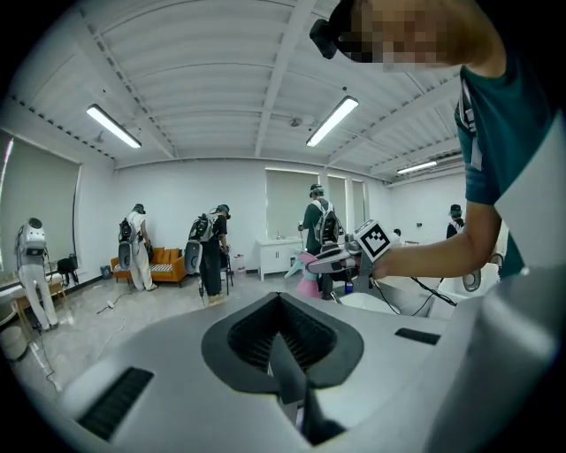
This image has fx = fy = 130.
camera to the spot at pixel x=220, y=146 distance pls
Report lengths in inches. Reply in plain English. The spot at pixel x=220, y=146 has a depth from the camera of 102.8 in.
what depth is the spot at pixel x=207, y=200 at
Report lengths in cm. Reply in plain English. Relative to the camera, the spot at pixel x=207, y=200 sits at a depth of 283.9 cm.
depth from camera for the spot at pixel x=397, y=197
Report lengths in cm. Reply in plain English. The distance from the camera to the spot at pixel x=397, y=197 is 409.7 cm.
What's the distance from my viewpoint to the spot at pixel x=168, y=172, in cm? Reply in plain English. From the viewpoint of this photo, the spot at pixel x=168, y=172 is 249.6 cm away.
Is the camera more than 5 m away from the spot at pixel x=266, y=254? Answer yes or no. no
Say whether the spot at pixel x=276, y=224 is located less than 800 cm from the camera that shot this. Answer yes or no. yes
